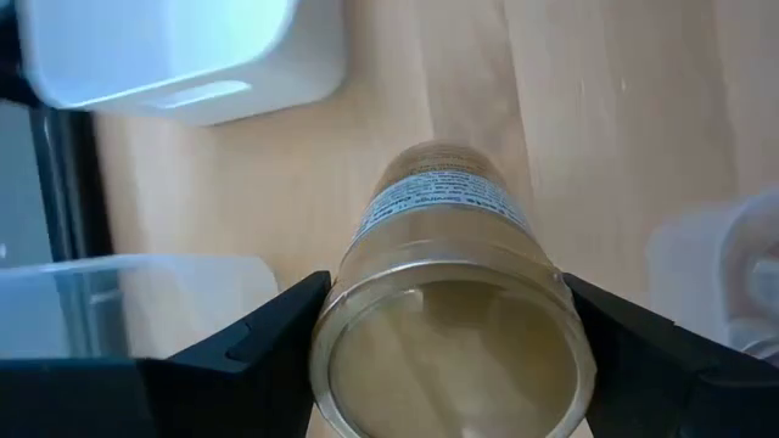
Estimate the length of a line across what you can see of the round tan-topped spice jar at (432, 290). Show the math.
Physical size ≈ 4.7 cm
Edge pixels: (331, 290), (569, 290)
Apparent size = 569 − 331 = 238 px
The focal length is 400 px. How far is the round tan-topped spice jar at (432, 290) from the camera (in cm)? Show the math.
Distance from the camera = focal length × physical size ÷ apparent size = 400 × 4.7 ÷ 238 = 7.9 cm
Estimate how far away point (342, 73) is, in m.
0.22
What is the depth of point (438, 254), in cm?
7.4
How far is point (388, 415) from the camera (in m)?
0.08
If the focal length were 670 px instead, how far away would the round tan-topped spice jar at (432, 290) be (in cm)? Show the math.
Distance from the camera = focal length × physical size ÷ apparent size = 670 × 4.7 ÷ 238 = 13.2 cm
